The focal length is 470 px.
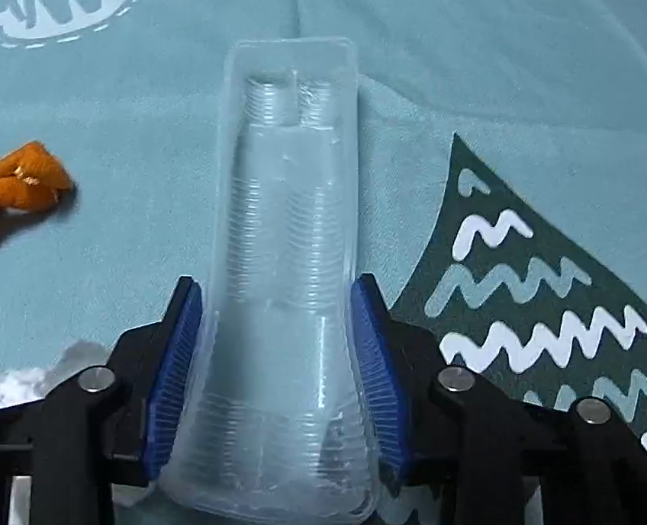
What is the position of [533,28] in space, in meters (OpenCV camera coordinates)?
(0.137, -0.139, 0.249)

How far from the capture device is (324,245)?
157 mm

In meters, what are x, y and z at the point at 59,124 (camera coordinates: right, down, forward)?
(-0.114, -0.057, 0.175)

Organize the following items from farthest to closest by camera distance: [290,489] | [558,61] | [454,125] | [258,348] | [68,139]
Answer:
[558,61], [454,125], [68,139], [258,348], [290,489]

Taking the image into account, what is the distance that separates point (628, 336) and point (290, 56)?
0.597ft

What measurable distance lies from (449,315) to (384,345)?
61mm

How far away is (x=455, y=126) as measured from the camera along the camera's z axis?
19.5 cm

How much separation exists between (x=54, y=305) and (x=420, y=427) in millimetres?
121

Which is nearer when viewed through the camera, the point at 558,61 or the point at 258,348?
the point at 258,348

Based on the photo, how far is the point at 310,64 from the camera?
0.189 metres

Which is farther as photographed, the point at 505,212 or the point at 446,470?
the point at 505,212

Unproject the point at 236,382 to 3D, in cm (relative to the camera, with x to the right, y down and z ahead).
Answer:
(-2.5, 3.6, 13.4)

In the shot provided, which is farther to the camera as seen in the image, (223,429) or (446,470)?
(223,429)

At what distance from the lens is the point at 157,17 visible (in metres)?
0.219

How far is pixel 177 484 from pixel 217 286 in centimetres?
6.4

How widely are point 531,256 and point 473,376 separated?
0.313ft

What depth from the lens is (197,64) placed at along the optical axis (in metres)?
0.200

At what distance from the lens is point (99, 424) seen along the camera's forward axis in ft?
0.232

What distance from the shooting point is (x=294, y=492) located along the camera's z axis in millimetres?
119

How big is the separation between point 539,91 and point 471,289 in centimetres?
12.8

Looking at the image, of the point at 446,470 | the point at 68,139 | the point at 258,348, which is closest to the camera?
the point at 446,470

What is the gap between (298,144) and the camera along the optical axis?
0.575 ft

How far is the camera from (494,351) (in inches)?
5.72
